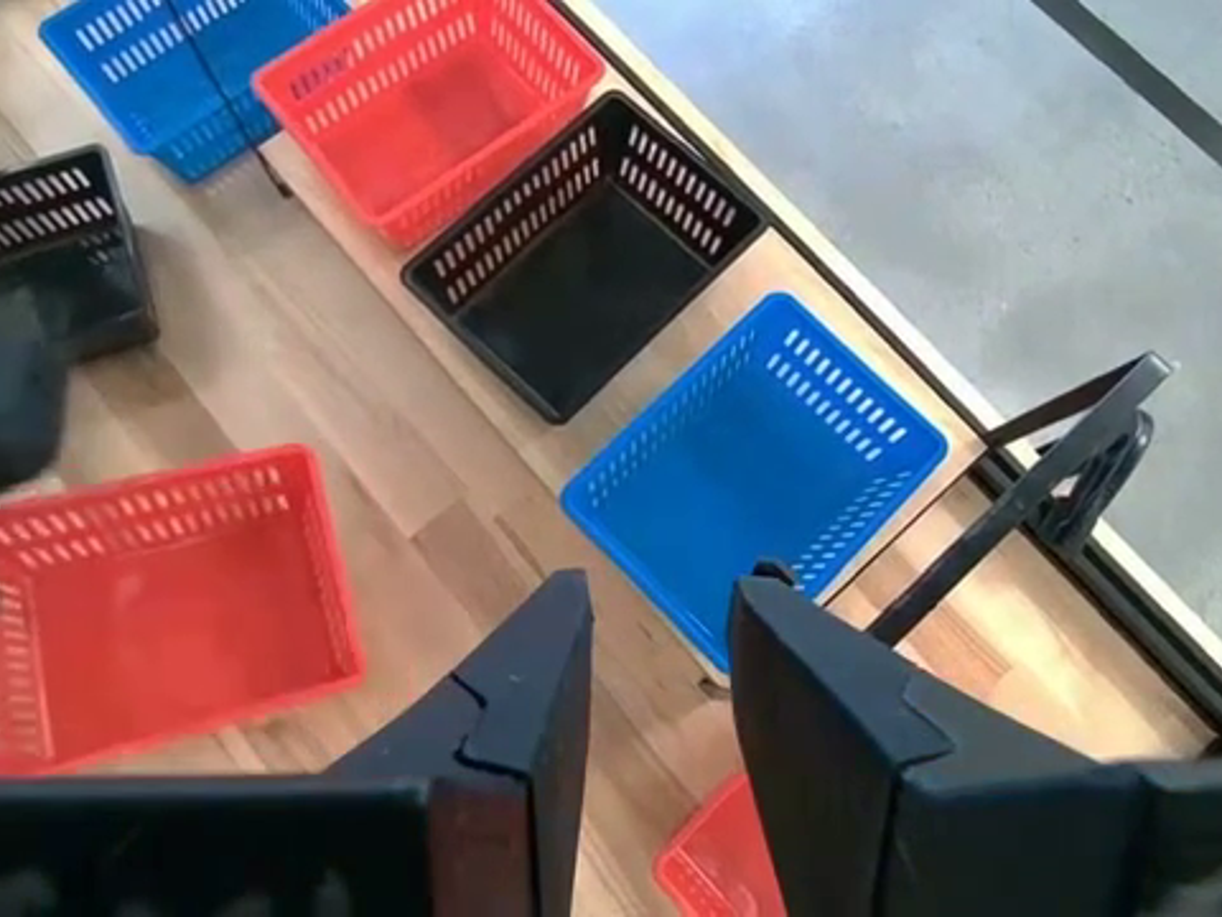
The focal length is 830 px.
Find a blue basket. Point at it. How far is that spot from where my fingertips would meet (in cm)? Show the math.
Where the fingertips would meet: at (665, 604), depth ~ 10.9 cm
Blue basket: at (777, 457), depth ~ 44.7 cm
Forward = object depth - fingertip depth = 44.7 - 10.9 = 33.8 cm
Right of the fingertips ~ 9.3 cm
Down from the fingertips ~ -2.2 cm
Straight-line distance = sqrt(forward**2 + right**2 + down**2) = sqrt(33.8**2 + 9.3**2 + (-2.2)**2) = 35.1 cm
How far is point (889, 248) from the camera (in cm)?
142.1
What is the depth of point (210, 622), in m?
0.448
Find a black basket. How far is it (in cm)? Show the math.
Location: (589, 245)
Opposite edges: (477, 353), (687, 149)
Span in pixels = sqrt((687 - 477)**2 + (353 - 149)**2) = 293 px
True span ~ 15.4 cm
Depth = focal length * true span / span in pixels = 830 * 15.4 / 293 = 43.6 cm
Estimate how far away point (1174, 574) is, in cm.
130.9
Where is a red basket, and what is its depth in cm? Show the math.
Location: (166, 627)
Opposite edges: (107, 488), (159, 742)
Span in pixels = sqrt((159 - 107)**2 + (742 - 488)**2) = 259 px
True span ~ 13.4 cm
Depth = focal length * true span / span in pixels = 830 * 13.4 / 259 = 42.9 cm
